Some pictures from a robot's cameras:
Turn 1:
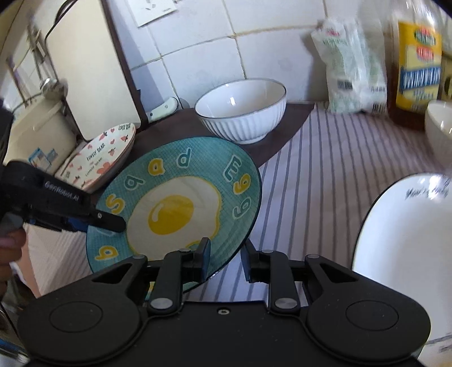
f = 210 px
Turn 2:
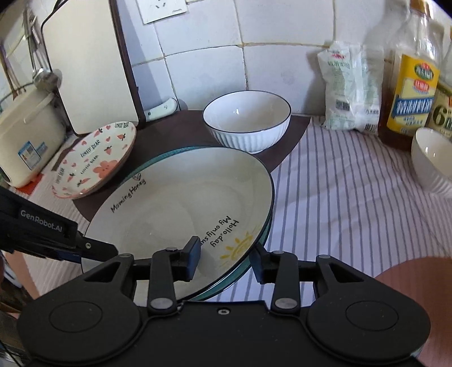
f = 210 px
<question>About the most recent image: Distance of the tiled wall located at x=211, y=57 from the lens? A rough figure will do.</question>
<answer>Approx. 12 inches</answer>
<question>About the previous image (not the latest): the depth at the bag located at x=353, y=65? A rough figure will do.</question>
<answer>Approx. 8 inches</answer>
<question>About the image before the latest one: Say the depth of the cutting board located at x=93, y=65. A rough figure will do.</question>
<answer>Approx. 12 inches</answer>
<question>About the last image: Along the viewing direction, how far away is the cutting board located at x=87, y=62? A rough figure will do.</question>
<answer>Approx. 12 inches</answer>
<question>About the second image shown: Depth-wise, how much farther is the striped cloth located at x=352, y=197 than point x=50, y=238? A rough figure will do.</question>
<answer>Approx. 5 inches</answer>
